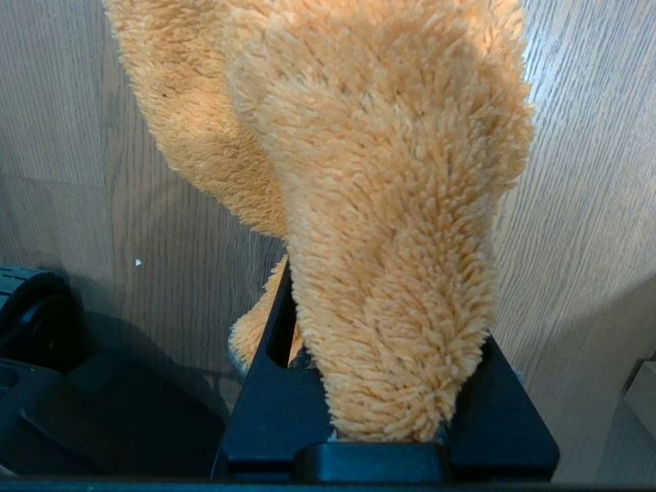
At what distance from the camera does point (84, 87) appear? About 0.42 m.
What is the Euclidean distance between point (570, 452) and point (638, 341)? About 0.18 m.
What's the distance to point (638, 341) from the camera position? About 0.50 m.
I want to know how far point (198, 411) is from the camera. About 0.50 m.
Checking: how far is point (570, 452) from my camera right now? About 0.57 m.
